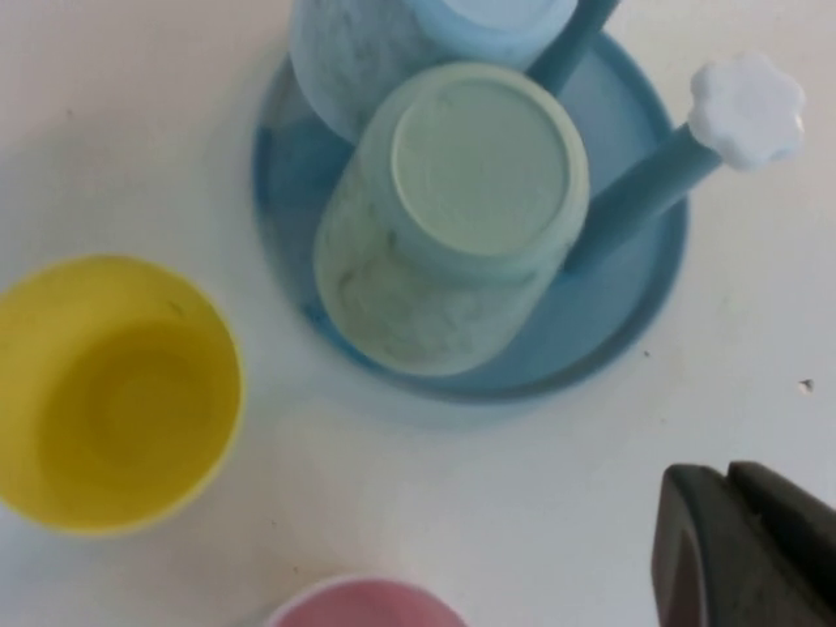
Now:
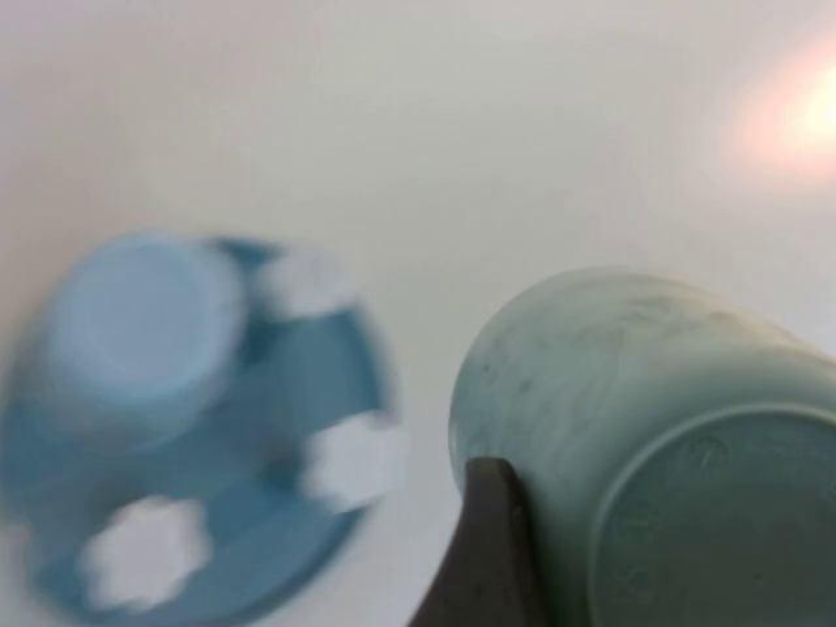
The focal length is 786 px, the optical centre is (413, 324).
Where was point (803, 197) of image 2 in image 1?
out of view
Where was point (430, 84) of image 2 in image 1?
out of view
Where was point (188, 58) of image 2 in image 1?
out of view
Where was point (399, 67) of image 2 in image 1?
out of view
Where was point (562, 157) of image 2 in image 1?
out of view
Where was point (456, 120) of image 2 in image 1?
out of view
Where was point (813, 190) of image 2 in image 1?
out of view
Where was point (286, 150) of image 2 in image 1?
out of view
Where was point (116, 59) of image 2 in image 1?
out of view
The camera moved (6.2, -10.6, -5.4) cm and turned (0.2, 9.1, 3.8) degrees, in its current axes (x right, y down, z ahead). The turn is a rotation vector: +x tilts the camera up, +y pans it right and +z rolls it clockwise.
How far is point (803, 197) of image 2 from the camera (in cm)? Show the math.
In image 1: out of view, so can't triangulate
Depth by eye ~ 55.0 cm
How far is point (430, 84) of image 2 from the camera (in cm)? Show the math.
In image 1: out of view, so can't triangulate
Depth by eye ~ 48.0 cm
